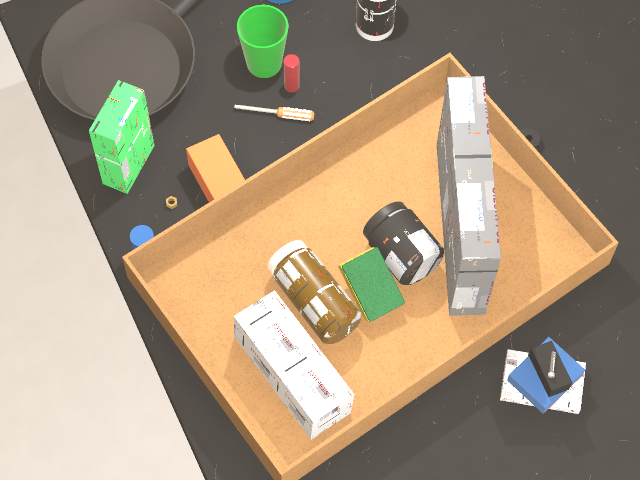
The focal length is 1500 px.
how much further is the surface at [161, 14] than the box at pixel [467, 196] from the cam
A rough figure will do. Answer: 0.3m
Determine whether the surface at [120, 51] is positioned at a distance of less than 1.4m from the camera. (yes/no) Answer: no
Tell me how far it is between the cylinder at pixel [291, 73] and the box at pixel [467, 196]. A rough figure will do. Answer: 0.4m
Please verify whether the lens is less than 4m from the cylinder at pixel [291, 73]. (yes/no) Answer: yes
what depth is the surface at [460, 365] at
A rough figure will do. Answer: 2.2m
